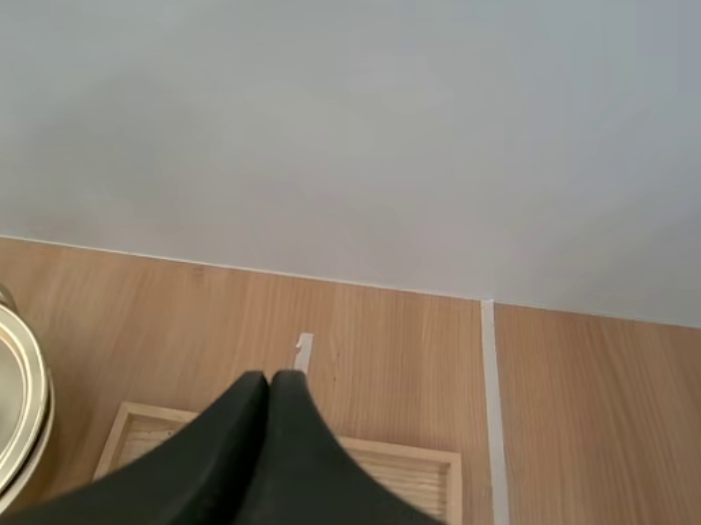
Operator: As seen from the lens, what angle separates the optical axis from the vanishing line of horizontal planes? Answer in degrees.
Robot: 55
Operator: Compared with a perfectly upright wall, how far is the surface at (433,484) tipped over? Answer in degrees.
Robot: 87
